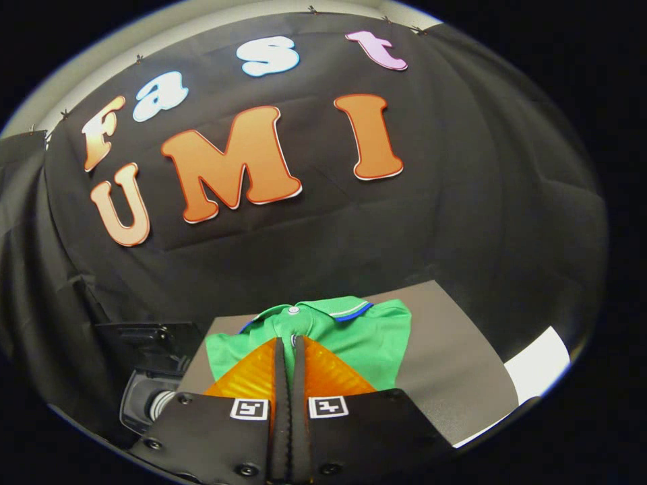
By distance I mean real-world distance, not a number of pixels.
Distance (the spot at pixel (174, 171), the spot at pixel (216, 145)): 6.4 inches
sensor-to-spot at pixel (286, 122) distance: 19.4 inches
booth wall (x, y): (391, 222)
